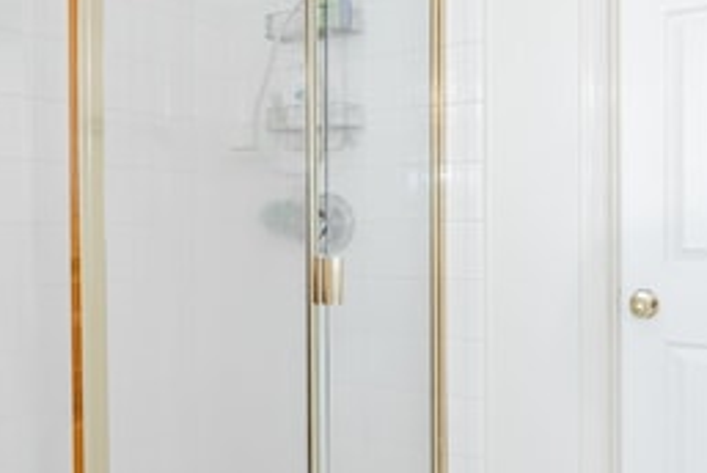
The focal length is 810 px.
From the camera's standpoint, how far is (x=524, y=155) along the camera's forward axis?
198cm

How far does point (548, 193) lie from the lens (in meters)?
1.95

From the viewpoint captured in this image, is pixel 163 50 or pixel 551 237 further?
pixel 551 237

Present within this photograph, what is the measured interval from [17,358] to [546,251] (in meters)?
1.22

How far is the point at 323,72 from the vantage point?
168cm

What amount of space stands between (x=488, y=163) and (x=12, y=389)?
4.06ft

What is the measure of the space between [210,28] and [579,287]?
1.05 meters

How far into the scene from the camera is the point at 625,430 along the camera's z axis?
1.96 metres

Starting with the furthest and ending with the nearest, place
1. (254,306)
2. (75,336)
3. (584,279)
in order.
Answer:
(584,279)
(254,306)
(75,336)

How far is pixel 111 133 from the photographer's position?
119 cm

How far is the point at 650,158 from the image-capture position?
1918 mm

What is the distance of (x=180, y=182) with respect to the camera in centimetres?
134

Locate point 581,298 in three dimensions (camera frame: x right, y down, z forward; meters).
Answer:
(0.53, 0.14, 1.90)

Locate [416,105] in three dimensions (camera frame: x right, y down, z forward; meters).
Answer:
(0.16, -0.33, 2.03)

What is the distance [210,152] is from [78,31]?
338mm

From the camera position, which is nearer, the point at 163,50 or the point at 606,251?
the point at 163,50

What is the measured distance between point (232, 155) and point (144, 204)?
24cm

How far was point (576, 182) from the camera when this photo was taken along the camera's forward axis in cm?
191

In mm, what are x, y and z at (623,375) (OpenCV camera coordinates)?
(645, 333, 1959)

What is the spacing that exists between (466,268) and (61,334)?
1151 millimetres

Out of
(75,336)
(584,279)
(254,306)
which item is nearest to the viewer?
(75,336)

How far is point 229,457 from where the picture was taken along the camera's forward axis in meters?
1.48

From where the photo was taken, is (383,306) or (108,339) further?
(383,306)
